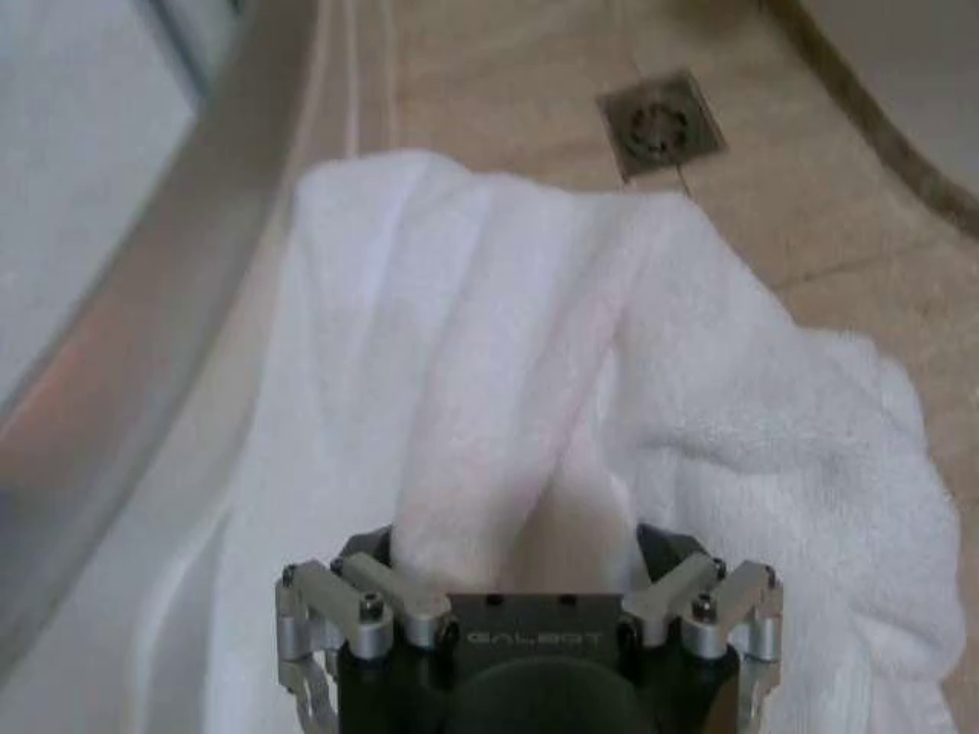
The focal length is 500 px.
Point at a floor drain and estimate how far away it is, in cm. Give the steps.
Pixel: (661, 121)
Edges: (611, 139), (708, 108)
Apparent span = √((708 - 611)² + (139 - 108)²) = 102 px
Actual span ≈ 11.7 cm
Depth = focal length × actual span / apparent span = 500 × 11.7 / 102 = 57.4 cm
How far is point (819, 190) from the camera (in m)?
0.509
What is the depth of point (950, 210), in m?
0.453
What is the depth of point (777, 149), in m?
0.549
